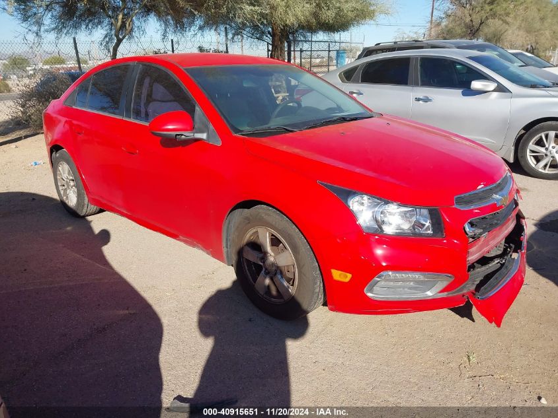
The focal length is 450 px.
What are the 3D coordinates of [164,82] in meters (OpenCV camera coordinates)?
(-0.92, -1.01, 3.63)

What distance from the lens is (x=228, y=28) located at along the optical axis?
16.9 m

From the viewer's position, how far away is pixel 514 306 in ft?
10.6

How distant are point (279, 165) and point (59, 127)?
3082mm

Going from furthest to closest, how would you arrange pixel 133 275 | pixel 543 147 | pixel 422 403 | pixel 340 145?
1. pixel 543 147
2. pixel 133 275
3. pixel 340 145
4. pixel 422 403

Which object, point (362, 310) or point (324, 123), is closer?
point (362, 310)

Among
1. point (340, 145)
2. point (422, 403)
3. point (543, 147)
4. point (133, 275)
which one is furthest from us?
point (543, 147)

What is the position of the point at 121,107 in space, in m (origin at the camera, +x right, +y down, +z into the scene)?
(-1.37, -0.88, 3.95)

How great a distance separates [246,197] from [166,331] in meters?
1.05

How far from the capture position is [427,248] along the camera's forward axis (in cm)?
245

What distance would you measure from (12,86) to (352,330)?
12.3 m

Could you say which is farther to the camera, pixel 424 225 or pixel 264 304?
pixel 264 304

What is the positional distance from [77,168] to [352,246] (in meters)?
3.31

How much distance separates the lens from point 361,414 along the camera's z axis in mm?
2313

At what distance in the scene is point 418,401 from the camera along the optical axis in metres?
2.38

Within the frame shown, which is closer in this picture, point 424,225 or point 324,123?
point 424,225

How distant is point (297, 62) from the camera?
20.9 m

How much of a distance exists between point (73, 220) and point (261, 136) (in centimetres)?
297

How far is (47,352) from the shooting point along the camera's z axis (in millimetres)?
2852

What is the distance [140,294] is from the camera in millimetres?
3489

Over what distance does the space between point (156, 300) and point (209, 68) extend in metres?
1.88

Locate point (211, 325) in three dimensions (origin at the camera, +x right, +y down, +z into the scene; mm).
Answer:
(-462, 794, 3084)

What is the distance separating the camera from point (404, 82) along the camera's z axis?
6962 millimetres
